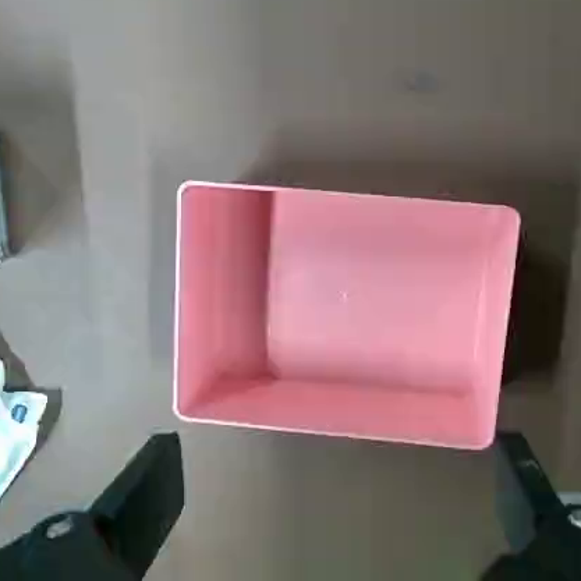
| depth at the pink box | 0.62 m |
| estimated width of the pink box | 0.32 m |
